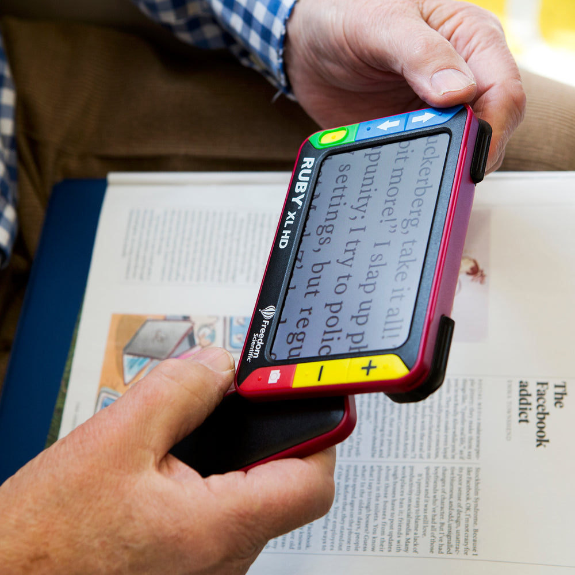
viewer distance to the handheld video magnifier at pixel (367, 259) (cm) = 37.3
